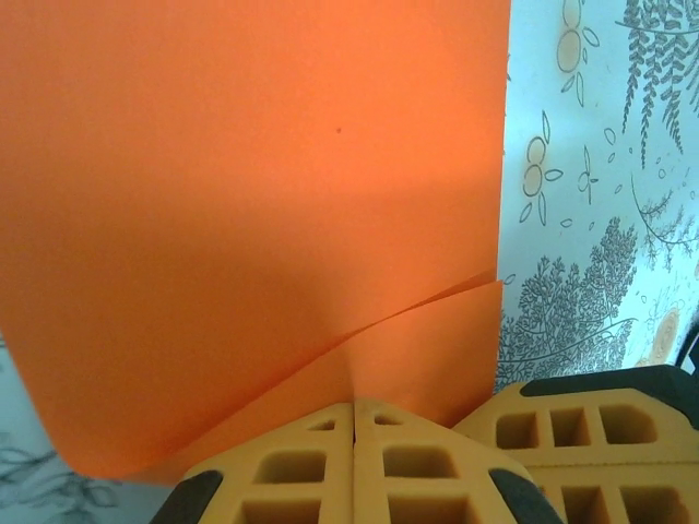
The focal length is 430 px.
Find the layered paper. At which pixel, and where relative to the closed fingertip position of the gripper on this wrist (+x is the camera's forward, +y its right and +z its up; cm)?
[251, 195], offset (-2.4, -1.7, 4.6)

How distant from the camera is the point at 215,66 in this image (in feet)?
0.20

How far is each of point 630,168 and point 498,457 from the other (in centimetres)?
14.3

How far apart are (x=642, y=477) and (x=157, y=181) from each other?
0.10 m

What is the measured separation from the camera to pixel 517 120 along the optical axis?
0.363 ft

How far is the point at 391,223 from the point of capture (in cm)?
8.9

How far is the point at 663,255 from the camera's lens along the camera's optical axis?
20.7 cm

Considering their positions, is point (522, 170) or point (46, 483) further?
point (522, 170)

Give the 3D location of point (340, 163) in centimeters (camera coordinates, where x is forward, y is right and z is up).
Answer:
(7.8, -0.1, 1.8)

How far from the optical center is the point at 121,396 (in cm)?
6.4

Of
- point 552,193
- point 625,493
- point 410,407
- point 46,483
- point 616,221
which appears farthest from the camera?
point 616,221

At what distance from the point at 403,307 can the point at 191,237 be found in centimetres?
5.0

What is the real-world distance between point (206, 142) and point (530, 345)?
0.12 meters

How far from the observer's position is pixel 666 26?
15.4 centimetres

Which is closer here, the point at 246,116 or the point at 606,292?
the point at 246,116

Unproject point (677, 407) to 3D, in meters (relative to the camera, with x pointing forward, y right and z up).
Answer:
(0.094, 0.073, -0.032)

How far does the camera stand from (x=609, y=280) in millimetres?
172

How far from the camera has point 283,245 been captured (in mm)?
75
